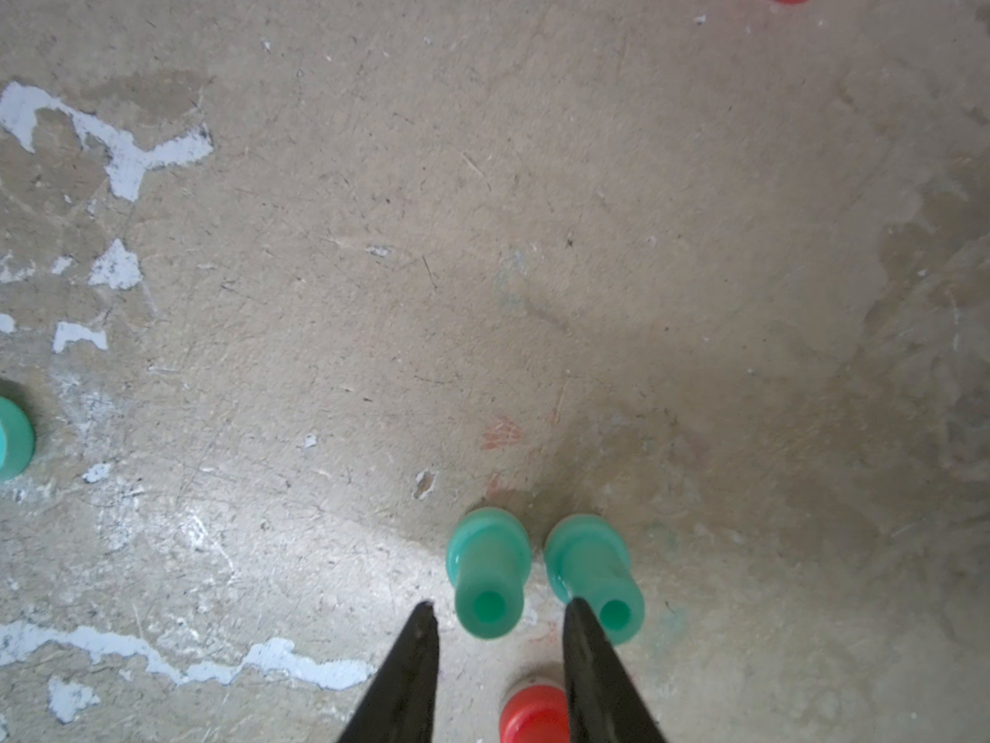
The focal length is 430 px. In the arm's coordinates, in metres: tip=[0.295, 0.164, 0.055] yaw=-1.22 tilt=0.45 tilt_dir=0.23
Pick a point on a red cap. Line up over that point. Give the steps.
Red cap: pixel (536, 709)
Where the gripper would land: (498, 597)
Offset right in the image ≈ 0.014 m
Offset up in the image ≈ -0.046 m
Image right, in the arm's axes = (cos(yaw), sin(yaw)) = (cos(-1.22), sin(-1.22)) = (0.344, -0.939)
Image up, in the arm's axes = (-sin(yaw), cos(yaw)) = (0.939, 0.344)
Move = offset right × image right + offset up × image up = 0.014 × (0.344, -0.939) + (-0.046) × (0.939, 0.344) = (-0.038, -0.029) m
Goal = tip + move = (0.295, 0.164) + (-0.038, -0.029) = (0.257, 0.135) m
Length of the move = √((-0.038)² + (-0.029)²) = 0.048 m
Already lined up (within 0.02 m)? 0.048 ≥ 0.02, so no
